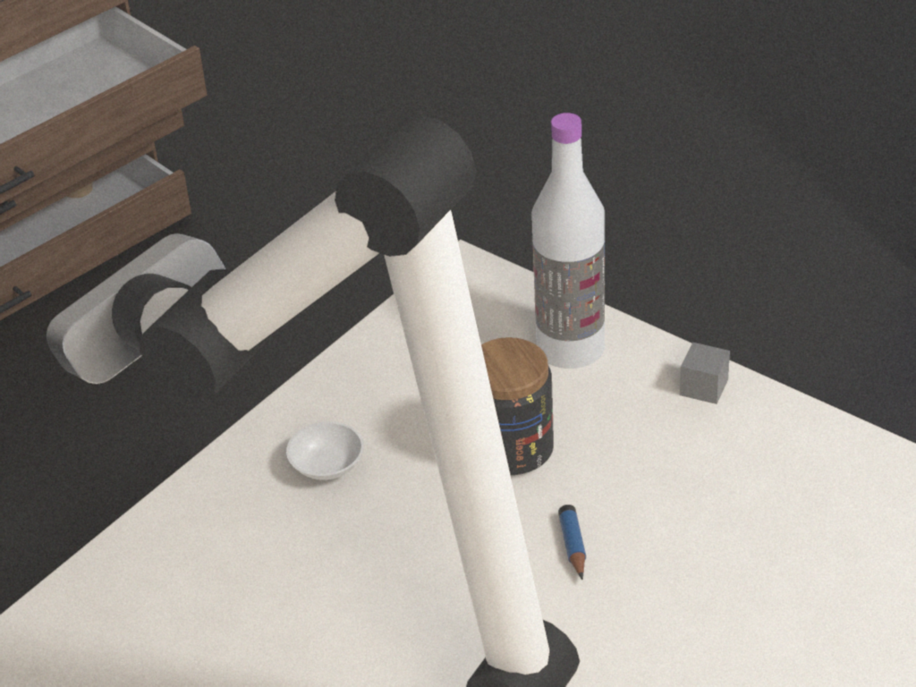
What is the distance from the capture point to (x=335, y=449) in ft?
6.72

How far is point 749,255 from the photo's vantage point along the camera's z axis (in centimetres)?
322.9

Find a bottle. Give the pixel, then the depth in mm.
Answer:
(569,256), 2027 mm

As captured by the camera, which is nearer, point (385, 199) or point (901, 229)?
point (385, 199)

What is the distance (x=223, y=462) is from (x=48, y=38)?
1284 mm

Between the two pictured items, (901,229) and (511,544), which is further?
(901,229)

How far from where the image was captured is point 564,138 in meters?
1.96

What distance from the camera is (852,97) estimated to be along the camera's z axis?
3561 mm

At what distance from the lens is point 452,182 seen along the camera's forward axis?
1374mm

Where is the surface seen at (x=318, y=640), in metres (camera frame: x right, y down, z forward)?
(-0.133, 0.283, 1.855)

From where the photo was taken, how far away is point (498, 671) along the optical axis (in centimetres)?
164.3

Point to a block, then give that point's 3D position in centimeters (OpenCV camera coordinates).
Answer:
(704,373), at (26.1, 3.2, 205.4)

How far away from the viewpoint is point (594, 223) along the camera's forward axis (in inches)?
79.33

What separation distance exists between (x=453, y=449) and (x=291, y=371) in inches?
62.64

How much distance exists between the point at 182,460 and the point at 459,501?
1.46 metres

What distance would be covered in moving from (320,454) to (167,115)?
1.20 metres

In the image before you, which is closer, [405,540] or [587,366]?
[405,540]

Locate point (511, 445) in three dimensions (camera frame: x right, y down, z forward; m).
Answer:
(0.054, 0.104, 1.974)

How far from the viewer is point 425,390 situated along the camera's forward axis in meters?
1.47
